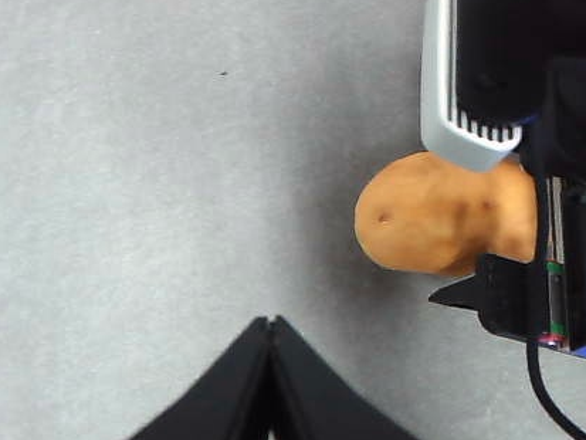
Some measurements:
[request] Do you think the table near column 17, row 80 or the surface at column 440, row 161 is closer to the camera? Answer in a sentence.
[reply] Of the table near column 17, row 80 and the surface at column 440, row 161, the camera is closer to the surface at column 440, row 161.
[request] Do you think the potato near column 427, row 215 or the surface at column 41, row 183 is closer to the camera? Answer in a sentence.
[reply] Of the potato near column 427, row 215 and the surface at column 41, row 183, the camera is closer to the potato near column 427, row 215.
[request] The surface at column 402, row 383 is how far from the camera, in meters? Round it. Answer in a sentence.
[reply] Looking through the camera, the surface at column 402, row 383 is about 0.34 meters away.
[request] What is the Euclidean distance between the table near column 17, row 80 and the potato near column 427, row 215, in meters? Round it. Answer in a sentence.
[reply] A straight line from the table near column 17, row 80 to the potato near column 427, row 215 would be 0.30 meters long.
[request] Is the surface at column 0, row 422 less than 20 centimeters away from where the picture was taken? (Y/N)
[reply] N
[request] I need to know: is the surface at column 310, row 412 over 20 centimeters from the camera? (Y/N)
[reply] N
